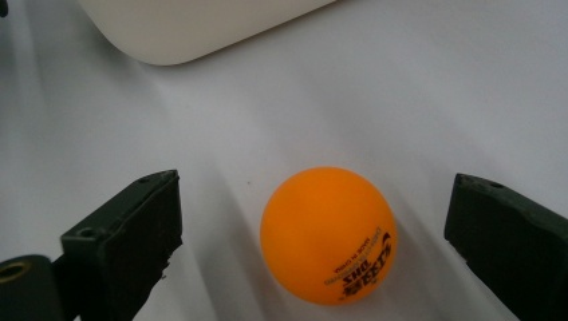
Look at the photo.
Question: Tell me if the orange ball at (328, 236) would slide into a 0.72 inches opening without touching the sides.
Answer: no

